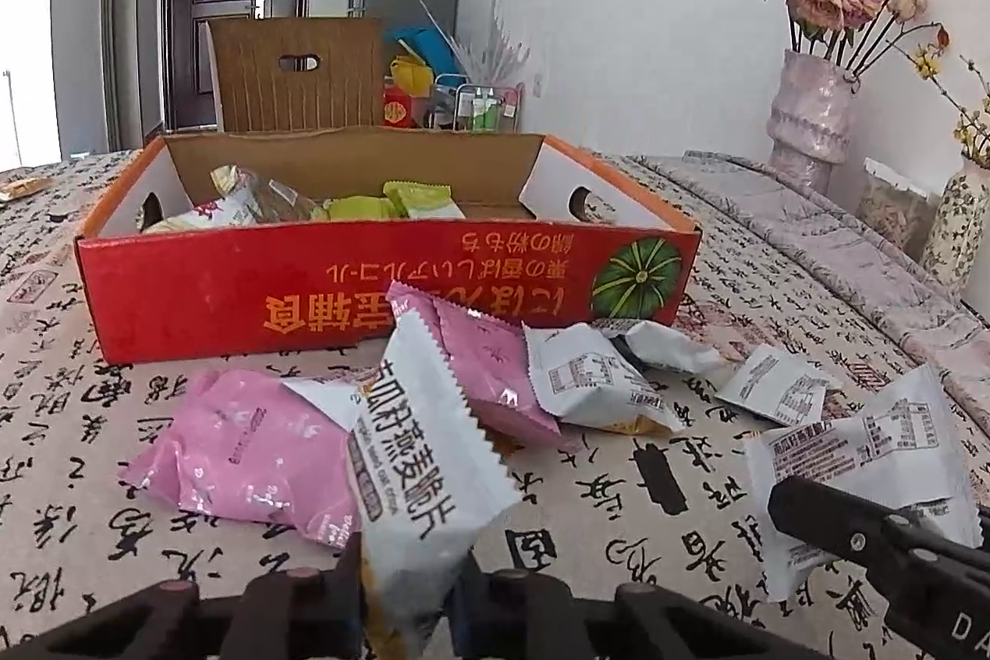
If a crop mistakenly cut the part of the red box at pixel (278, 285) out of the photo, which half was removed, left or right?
left
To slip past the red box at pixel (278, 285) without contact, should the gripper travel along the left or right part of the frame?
right
